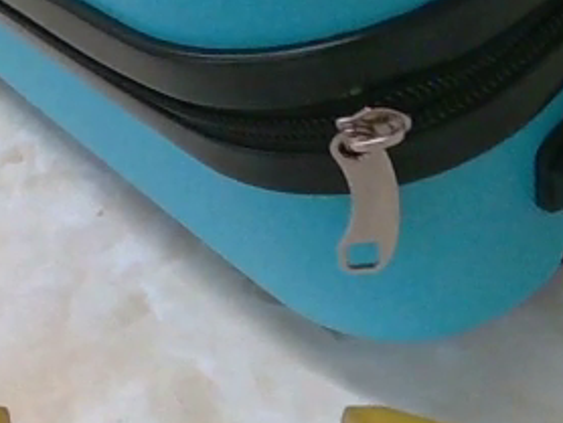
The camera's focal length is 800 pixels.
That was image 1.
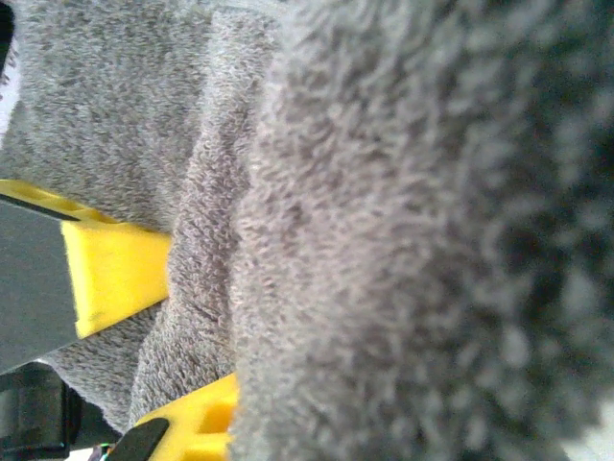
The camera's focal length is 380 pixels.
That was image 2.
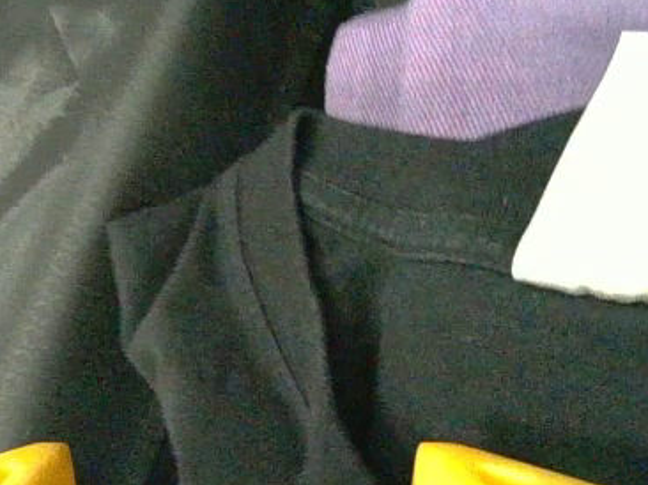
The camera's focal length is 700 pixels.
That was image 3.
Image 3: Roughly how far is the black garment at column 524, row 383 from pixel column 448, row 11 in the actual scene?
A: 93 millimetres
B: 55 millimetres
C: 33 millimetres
A: 93 millimetres
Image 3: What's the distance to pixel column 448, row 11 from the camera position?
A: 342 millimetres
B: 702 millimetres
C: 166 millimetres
C: 166 millimetres
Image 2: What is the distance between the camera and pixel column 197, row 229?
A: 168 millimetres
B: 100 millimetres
B: 100 millimetres
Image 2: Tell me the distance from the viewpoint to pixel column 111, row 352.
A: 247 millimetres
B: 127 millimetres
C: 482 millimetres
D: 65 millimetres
B: 127 millimetres
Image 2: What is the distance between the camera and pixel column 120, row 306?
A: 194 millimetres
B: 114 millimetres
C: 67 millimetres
B: 114 millimetres
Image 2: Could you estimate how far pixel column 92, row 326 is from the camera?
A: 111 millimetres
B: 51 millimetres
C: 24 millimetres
A: 111 millimetres
